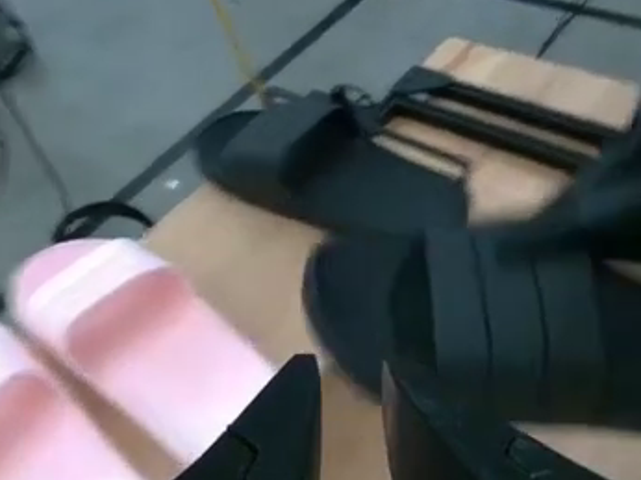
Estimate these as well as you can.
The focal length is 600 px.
The lateral offset of the strap located at (119,262) from the gripper fingertips is 0.128 m to the left.
The lateral offset of the pink slide located at (115,314) from the gripper fingertips is 0.125 m to the left.
Counting only the direction the gripper points, the pink slide located at (115,314) is ahead of the jaw tips by 0.250 m.
The forward distance from the fingertips along the gripper's pointing direction to the strap located at (119,262) is 0.279 m.
